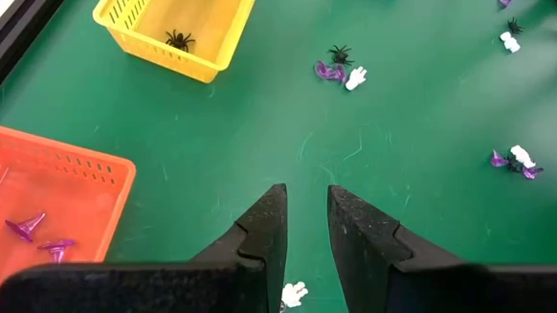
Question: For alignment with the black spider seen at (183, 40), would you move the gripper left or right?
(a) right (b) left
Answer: b

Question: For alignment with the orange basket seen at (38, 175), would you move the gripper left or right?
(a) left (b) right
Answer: a

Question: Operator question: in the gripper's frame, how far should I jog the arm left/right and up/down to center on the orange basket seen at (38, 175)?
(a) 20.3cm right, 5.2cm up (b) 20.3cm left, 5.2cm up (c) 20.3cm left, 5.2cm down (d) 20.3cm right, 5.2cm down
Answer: c

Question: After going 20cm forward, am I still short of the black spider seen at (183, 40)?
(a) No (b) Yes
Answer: b

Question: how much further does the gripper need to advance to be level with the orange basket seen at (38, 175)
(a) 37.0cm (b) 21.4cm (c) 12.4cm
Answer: c

